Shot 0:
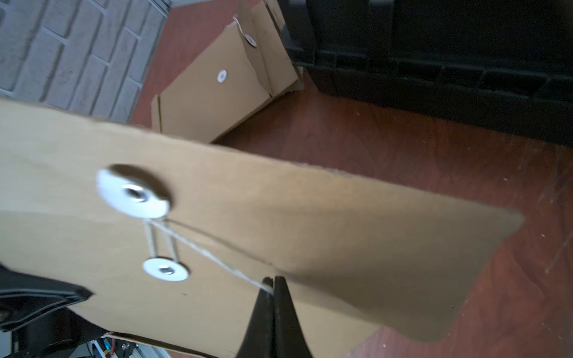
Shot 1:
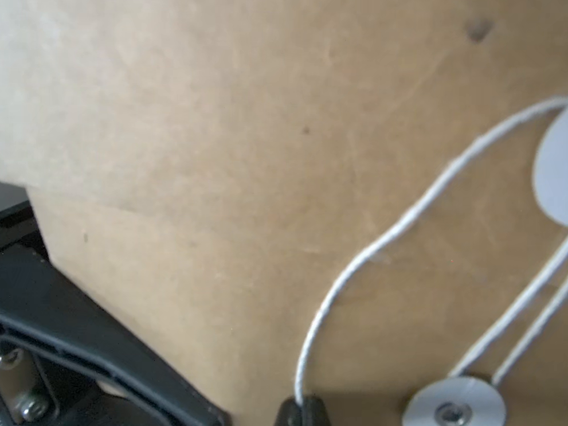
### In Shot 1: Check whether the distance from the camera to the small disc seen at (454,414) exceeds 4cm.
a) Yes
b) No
a

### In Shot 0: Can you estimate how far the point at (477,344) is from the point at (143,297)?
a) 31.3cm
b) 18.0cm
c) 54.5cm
a

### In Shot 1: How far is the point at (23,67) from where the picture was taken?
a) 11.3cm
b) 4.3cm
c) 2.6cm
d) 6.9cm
d

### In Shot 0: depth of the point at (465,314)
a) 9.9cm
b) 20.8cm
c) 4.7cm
b

